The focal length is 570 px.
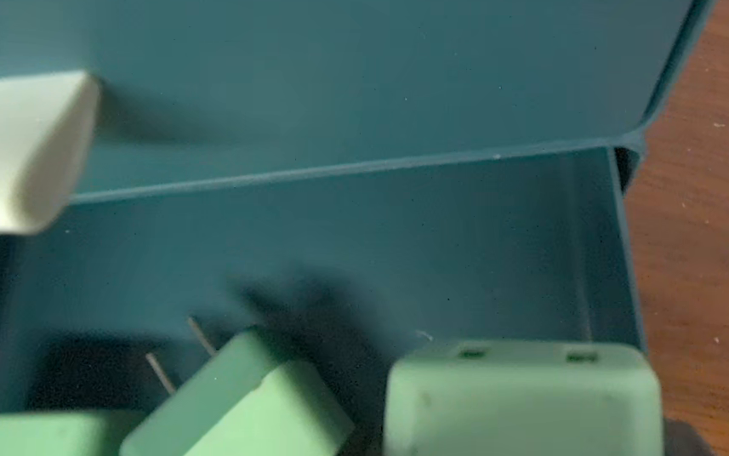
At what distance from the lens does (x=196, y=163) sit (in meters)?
0.107

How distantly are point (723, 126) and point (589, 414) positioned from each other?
0.249 m

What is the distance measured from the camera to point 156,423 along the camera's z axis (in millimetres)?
163

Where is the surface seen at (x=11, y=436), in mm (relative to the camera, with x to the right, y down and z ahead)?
(-82, 45, 170)

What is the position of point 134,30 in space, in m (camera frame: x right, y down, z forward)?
(-0.028, -0.024, 0.078)

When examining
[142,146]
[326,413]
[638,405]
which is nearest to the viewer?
[638,405]

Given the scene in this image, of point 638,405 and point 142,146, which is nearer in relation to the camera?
point 638,405

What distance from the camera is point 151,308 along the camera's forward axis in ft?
0.637

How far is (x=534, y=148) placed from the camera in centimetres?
10.3

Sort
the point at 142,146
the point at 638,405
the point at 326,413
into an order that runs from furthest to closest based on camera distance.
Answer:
the point at 326,413
the point at 142,146
the point at 638,405

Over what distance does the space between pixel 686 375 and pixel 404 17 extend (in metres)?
0.222

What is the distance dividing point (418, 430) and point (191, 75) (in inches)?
2.18

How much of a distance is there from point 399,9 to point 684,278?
0.739 feet

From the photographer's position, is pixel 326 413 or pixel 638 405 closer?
pixel 638 405

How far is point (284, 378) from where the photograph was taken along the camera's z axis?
15.8 centimetres

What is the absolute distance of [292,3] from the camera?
72mm

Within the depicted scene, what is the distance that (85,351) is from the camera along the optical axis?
0.641ft

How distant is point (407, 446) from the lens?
0.082 meters

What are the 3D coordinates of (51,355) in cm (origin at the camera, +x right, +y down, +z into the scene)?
(-8.6, 3.2, 19.7)

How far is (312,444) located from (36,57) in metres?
0.102

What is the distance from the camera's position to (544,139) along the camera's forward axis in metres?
0.100
